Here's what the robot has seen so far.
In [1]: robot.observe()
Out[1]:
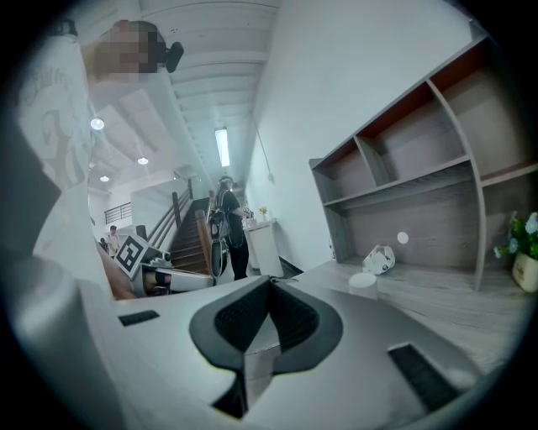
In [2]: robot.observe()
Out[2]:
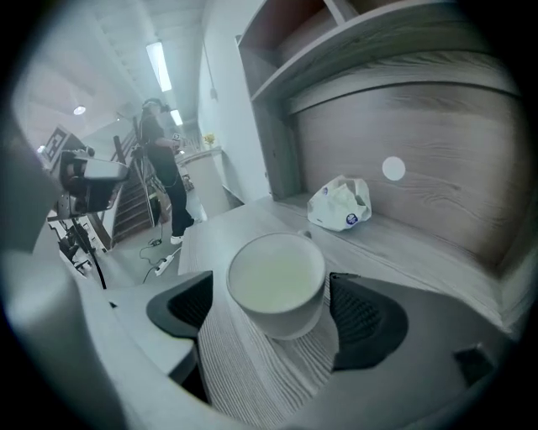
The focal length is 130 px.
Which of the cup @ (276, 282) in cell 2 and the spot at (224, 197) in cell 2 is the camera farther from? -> The spot at (224, 197) in cell 2.
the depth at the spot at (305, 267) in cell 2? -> 92 mm.
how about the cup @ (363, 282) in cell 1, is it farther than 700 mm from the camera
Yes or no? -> No.
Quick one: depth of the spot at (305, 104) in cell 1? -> 768 mm.
